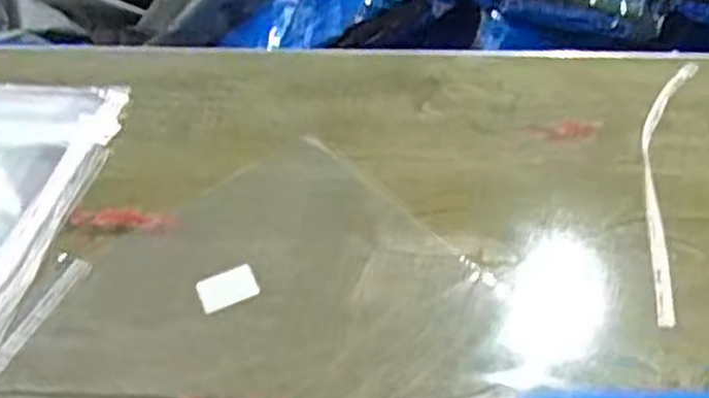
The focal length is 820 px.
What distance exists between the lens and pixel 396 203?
61.9 cm

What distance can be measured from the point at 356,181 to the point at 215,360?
7.22 inches

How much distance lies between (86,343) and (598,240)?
1.182 ft

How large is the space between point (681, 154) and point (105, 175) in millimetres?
461

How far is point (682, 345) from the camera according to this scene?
19.91 inches

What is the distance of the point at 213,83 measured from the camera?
74.5 centimetres

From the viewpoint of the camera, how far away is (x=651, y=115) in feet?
2.136

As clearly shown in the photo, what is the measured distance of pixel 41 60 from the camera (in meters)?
0.798

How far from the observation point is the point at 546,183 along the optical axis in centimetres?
62.2

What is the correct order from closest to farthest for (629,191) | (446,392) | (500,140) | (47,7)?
(446,392)
(629,191)
(500,140)
(47,7)

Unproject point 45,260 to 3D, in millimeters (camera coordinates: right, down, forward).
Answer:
(-230, 46, 621)

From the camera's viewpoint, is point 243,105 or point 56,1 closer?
point 243,105

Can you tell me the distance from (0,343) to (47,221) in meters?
0.117

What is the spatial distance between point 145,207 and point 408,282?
22.5 cm

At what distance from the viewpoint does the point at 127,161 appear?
696 mm

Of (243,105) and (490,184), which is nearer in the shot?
(490,184)

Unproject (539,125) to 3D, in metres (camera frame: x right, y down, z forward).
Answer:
(0.151, -0.060, 0.665)

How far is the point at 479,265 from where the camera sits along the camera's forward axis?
1.863ft

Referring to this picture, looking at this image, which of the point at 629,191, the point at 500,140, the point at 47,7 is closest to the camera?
the point at 629,191

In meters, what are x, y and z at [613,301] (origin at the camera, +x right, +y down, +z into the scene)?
(0.172, 0.068, 0.534)

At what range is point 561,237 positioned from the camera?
0.577 m

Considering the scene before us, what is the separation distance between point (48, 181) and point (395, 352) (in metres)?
0.334

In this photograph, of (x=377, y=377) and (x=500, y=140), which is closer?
(x=377, y=377)
